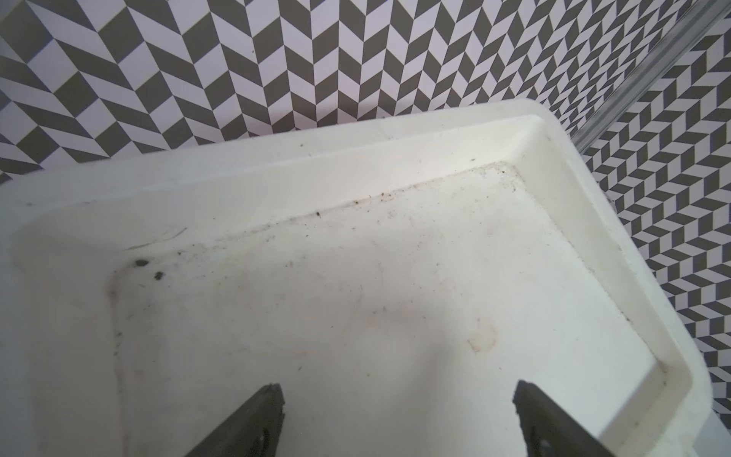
Q: Is the spot at pixel <517, 326> in front of the spot at pixel <243, 111>, as seen from the camera? True or false?
A: true
Q: Out of the spot at pixel <183, 385> and the spot at pixel <625, 93>, which is closer in?
A: the spot at pixel <183, 385>
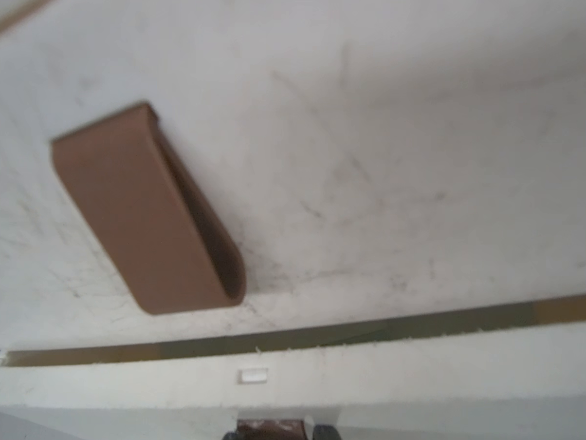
Q: Is the spot at pixel <338, 27> in front of the spot at pixel <143, 392>, as seen from the camera? True or false?
A: true
Q: Out of the spot at pixel <297, 378> and the spot at pixel <36, 379>, which is closer in?
A: the spot at pixel <297, 378>
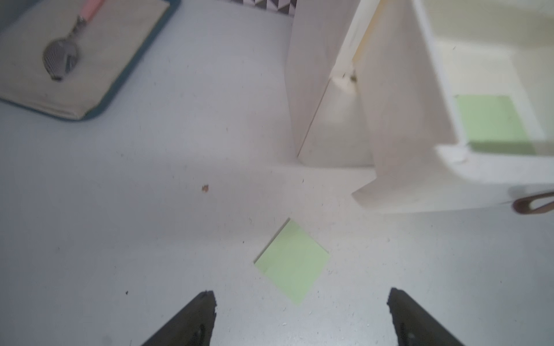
Q: Is the spot at pixel <270, 24> in front of the spot at pixel <93, 166>, as seen from the camera? True or false?
A: false
Q: Out of the spot at pixel <119, 199> and the spot at pixel <475, 162>, which is closer in?
A: the spot at pixel <475, 162>
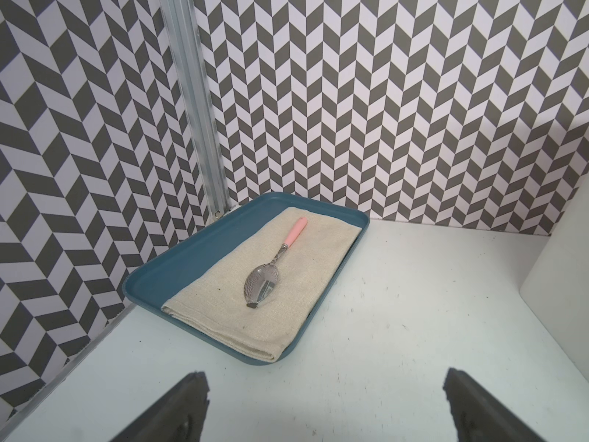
Q: Is the spot at pixel <405, 425> in front of the spot at pixel <37, 248>, as seen from the camera? True or false?
A: true
Q: Out of the spot at pixel <475, 259> and the spot at pixel <67, 171>, which is closer in?
A: the spot at pixel <67, 171>
